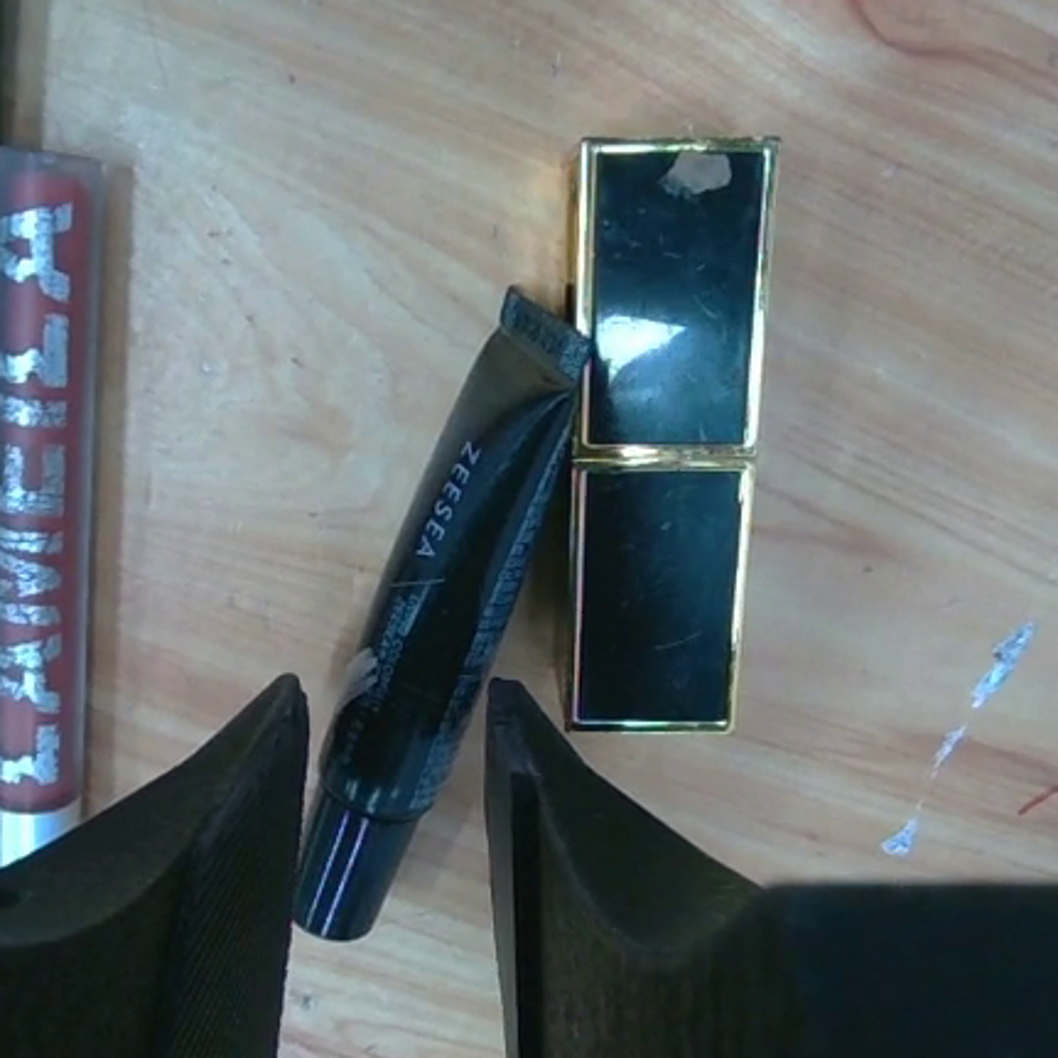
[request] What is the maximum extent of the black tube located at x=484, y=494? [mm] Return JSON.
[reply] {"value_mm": 94}
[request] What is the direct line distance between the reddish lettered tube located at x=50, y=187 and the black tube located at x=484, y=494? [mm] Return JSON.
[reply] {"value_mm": 68}
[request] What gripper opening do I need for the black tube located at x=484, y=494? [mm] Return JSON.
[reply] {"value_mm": 17}
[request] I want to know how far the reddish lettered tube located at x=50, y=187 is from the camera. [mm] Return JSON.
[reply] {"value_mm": 134}
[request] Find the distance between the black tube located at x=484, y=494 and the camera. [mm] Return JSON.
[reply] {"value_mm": 129}
